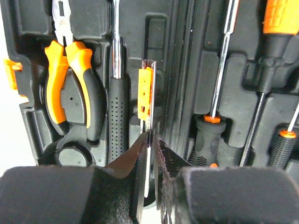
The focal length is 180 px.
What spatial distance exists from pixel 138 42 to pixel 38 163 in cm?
17.2

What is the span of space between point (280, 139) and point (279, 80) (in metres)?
0.048

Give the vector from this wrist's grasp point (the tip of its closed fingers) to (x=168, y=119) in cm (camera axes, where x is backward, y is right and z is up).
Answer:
(-1.0, 1.6, 1.4)

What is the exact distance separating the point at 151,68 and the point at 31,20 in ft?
0.354

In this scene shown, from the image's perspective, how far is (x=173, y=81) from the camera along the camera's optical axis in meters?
0.140

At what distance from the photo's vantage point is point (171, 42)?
0.425 feet

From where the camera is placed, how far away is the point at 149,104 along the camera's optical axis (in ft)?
0.442

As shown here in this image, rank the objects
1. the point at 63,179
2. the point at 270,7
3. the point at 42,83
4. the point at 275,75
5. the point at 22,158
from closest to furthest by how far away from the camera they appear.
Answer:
1. the point at 63,179
2. the point at 270,7
3. the point at 275,75
4. the point at 42,83
5. the point at 22,158

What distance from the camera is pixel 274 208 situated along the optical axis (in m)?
0.030

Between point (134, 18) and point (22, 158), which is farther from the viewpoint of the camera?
point (22, 158)

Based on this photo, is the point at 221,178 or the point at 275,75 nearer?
the point at 221,178

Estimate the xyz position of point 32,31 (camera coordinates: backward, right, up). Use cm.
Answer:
(-14.8, -9.8, 6.8)

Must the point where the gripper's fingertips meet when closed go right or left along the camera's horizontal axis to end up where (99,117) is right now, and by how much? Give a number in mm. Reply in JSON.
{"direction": "left", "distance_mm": 47}

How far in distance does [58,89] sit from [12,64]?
6.0cm

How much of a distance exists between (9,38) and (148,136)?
0.137 meters

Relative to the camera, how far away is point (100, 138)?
18.3 centimetres

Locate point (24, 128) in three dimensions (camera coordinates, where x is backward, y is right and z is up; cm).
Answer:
(-22.7, -15.9, -1.9)

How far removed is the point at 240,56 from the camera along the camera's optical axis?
132 millimetres

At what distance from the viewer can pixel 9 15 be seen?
142 millimetres

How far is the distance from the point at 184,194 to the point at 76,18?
150 mm

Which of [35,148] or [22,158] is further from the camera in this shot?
[22,158]

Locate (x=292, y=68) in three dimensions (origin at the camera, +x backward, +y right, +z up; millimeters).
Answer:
(-140, 109, 36)

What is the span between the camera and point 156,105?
0.518 ft

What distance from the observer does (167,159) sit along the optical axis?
0.292 feet

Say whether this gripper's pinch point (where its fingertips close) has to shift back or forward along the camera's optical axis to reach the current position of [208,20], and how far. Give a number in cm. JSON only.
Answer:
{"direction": "back", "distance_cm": 1.9}

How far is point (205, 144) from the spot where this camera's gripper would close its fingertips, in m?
0.048

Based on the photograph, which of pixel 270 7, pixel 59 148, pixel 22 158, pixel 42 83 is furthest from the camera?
pixel 22 158
